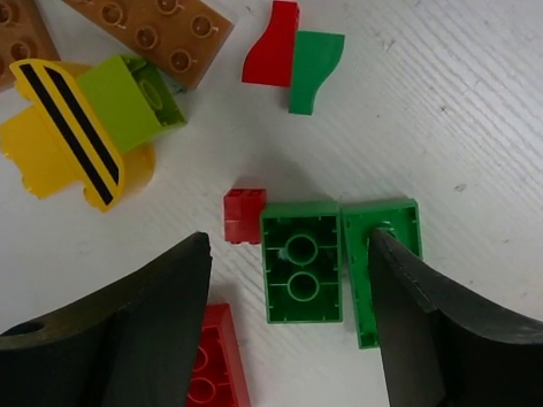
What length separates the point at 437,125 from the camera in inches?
7.28

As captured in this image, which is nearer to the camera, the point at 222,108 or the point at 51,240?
the point at 222,108

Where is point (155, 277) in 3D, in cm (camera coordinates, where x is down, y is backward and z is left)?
(1.6, -10.5, 2.6)

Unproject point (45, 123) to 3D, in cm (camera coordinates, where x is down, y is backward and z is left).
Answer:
(-3.0, -17.3, 8.4)

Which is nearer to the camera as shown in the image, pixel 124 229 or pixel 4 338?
pixel 4 338

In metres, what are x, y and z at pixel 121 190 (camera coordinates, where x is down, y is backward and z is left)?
(-0.005, -0.176, 0.056)

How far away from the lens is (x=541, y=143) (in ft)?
0.595

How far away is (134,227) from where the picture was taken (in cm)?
21.3

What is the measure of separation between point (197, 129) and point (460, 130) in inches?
4.41

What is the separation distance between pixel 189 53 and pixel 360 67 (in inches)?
2.72

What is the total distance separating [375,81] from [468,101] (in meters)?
0.040

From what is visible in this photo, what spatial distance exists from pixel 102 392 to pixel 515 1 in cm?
19.0

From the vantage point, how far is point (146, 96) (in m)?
0.173

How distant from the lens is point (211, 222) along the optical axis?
20.8 centimetres

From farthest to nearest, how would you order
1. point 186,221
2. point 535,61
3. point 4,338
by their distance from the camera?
1. point 186,221
2. point 535,61
3. point 4,338

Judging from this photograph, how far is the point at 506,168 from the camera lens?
18.6 cm

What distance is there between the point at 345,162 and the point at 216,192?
0.058m

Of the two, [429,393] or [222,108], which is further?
[222,108]

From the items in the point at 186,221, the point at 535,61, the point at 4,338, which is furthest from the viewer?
the point at 186,221

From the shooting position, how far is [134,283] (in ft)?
0.336

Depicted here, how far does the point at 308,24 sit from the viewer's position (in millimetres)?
181

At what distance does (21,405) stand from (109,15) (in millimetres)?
161

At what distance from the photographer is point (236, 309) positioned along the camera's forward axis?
0.217 meters
